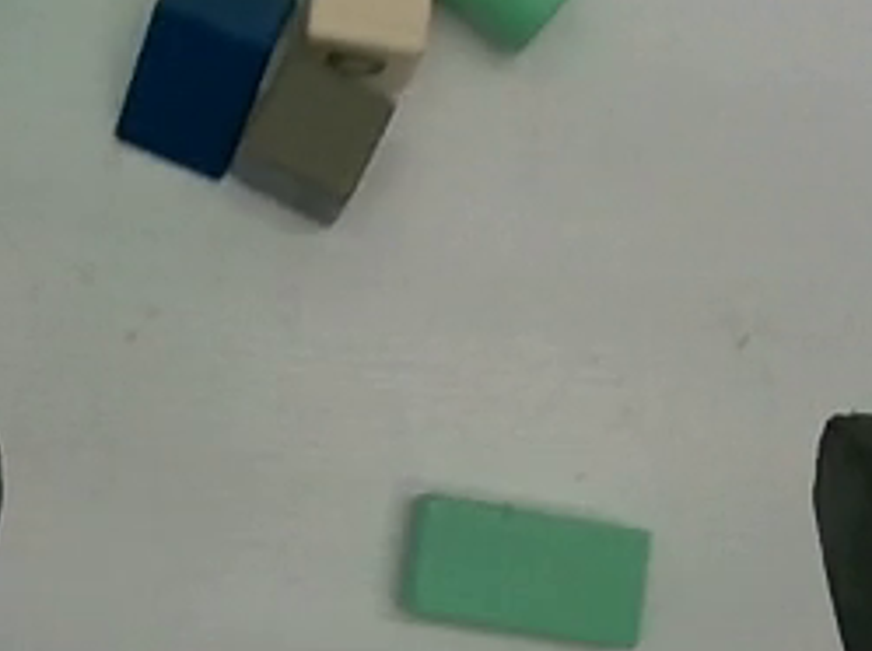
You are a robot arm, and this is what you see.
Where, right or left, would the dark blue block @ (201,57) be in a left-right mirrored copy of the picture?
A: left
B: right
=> B: right
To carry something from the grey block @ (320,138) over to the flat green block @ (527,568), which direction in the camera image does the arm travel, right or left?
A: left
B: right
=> B: right
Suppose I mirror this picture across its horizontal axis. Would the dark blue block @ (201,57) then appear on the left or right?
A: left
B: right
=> A: left
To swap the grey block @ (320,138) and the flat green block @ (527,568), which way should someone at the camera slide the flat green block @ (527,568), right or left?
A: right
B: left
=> B: left
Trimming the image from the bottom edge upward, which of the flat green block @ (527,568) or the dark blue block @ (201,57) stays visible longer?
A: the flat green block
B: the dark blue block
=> B: the dark blue block
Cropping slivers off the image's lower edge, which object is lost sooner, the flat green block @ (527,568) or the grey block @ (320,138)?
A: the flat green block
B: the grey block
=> A: the flat green block
